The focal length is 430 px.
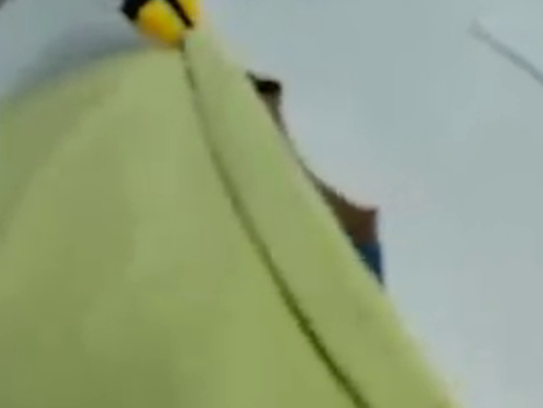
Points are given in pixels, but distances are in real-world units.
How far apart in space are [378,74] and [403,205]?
12.5cm

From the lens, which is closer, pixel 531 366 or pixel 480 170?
pixel 531 366

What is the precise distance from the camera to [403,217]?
0.182 m

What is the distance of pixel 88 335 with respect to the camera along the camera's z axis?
0.465 feet

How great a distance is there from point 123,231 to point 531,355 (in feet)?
0.556

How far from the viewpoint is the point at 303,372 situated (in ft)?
0.417

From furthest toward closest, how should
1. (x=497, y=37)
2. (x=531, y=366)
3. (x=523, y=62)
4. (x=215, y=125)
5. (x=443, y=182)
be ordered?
(x=497, y=37)
(x=523, y=62)
(x=215, y=125)
(x=443, y=182)
(x=531, y=366)

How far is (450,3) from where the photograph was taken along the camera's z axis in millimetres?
393

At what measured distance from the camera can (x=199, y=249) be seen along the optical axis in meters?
0.166

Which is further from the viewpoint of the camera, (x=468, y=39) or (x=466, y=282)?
(x=468, y=39)

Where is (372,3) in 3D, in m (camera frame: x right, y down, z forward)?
(0.084, -0.201, 0.385)

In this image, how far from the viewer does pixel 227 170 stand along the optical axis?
0.198m

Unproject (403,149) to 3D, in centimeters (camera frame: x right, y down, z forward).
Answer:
(6.7, -2.9, 21.5)

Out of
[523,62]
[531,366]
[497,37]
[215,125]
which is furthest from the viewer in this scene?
[497,37]

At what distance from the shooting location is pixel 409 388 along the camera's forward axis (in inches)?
4.51

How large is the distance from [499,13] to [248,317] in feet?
1.365

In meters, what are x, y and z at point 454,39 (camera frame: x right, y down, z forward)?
(0.143, -0.145, 0.322)

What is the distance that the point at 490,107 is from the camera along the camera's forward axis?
24.4cm

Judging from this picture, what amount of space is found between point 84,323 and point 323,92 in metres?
0.187

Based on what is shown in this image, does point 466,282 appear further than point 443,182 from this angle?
No

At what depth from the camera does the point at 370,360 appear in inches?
4.87

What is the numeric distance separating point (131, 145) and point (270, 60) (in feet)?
0.417

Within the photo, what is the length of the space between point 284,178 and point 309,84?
0.111m
